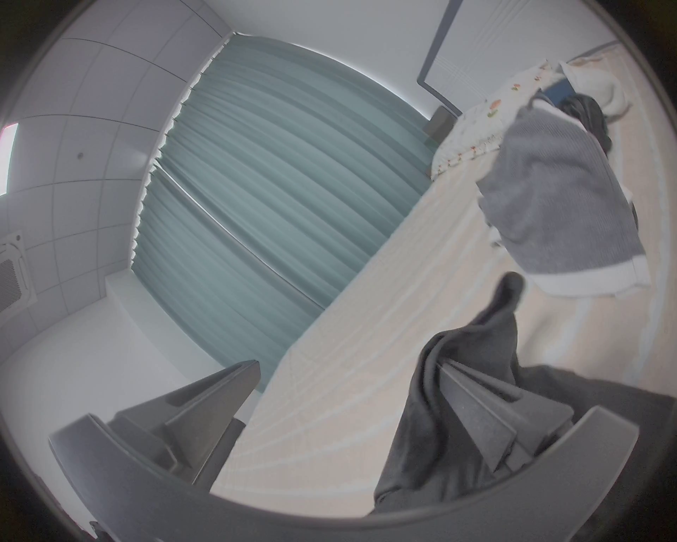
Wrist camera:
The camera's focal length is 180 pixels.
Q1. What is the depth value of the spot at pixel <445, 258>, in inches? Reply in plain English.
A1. That's 13.9 inches.

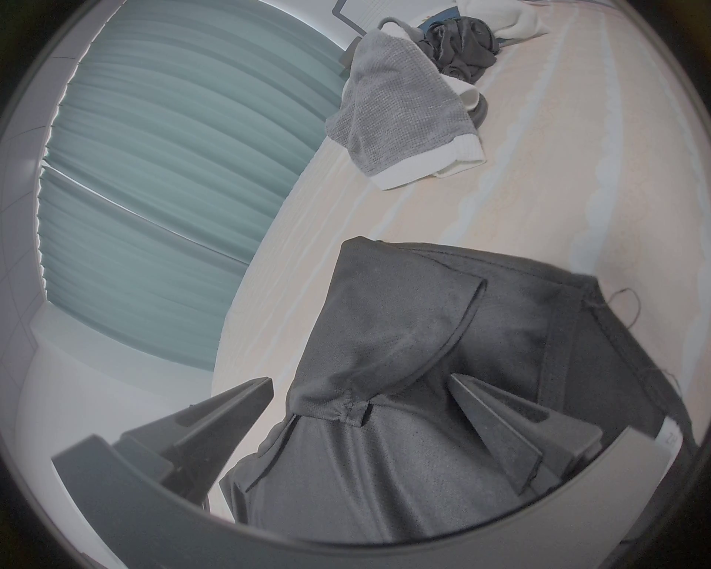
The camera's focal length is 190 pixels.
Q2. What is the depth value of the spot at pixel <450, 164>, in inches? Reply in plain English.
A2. That's 5.3 inches.

